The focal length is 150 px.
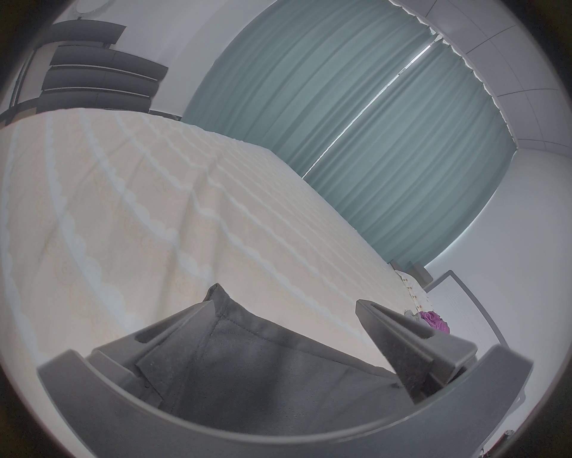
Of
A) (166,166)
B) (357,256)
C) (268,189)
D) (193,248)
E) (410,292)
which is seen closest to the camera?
(193,248)

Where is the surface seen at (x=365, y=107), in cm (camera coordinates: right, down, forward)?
(68.6, -104.3, 102.9)

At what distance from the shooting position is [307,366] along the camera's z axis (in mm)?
123

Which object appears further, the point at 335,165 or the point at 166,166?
the point at 335,165

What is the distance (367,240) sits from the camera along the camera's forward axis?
4.816 feet

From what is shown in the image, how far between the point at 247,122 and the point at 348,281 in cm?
163.6

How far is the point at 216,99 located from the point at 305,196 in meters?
1.642

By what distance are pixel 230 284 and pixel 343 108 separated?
1.548 m

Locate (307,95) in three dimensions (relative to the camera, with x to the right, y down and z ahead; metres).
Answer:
(0.194, -1.195, 1.112)

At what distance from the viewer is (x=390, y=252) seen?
145.3 centimetres

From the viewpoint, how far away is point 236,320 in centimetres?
12.2

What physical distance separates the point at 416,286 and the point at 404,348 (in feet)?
4.819

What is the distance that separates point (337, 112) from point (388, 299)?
4.673 feet

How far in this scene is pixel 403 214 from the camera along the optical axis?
128.2 cm

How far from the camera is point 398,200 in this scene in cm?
125.0

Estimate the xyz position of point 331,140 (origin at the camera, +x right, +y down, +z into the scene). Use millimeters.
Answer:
(401, -777, 1222)

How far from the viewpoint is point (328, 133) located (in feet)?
3.947

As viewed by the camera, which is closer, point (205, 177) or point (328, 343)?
point (328, 343)

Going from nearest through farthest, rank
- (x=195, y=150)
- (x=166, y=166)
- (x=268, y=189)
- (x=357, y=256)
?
1. (x=166, y=166)
2. (x=195, y=150)
3. (x=268, y=189)
4. (x=357, y=256)

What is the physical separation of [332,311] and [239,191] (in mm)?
275

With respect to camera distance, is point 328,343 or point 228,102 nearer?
point 328,343

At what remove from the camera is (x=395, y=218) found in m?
1.316

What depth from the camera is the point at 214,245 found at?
16.3 centimetres
